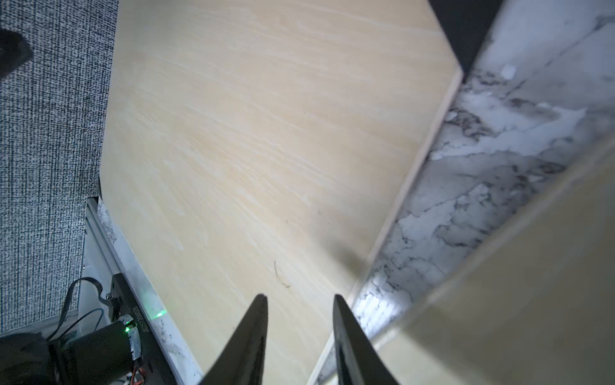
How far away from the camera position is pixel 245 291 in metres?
0.177

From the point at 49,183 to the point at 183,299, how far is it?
1.379ft

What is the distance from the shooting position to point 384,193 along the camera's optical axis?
0.114m

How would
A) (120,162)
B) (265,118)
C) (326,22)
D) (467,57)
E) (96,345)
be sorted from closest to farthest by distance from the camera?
(467,57)
(326,22)
(265,118)
(96,345)
(120,162)

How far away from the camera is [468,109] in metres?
0.094

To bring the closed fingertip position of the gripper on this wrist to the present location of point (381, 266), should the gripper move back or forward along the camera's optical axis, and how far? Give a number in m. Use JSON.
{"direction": "forward", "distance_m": 0.021}

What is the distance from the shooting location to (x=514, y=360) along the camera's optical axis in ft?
0.282

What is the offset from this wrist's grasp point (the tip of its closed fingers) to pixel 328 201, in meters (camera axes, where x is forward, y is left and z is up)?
(0.037, -0.017, 0.042)

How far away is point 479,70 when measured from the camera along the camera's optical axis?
0.091 meters

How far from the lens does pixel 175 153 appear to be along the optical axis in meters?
0.243

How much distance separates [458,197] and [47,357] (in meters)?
0.402

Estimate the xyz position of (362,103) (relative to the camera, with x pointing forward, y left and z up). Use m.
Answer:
(0.118, -0.035, 0.043)

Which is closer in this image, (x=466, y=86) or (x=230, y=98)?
(x=466, y=86)

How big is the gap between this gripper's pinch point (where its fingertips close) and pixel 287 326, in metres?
0.072

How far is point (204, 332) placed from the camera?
215 mm

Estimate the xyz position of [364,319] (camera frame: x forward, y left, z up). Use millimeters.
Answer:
(121, -37, -69)

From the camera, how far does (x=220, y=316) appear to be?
199 millimetres

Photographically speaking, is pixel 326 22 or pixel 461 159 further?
pixel 326 22

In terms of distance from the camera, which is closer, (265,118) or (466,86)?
(466,86)

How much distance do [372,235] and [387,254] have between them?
0.011 m

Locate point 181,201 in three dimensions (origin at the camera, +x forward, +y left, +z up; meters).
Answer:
(0.237, 0.130, -0.016)

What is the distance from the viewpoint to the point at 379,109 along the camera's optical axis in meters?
0.113

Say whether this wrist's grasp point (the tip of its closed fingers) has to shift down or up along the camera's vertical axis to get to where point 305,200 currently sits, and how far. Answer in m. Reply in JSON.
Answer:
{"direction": "up", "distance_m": 0.042}

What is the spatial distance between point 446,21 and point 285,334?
19.1cm

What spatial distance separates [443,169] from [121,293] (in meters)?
0.441

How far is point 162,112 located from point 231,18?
0.464 ft

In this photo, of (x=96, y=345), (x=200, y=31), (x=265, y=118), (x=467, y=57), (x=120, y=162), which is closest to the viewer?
(x=467, y=57)
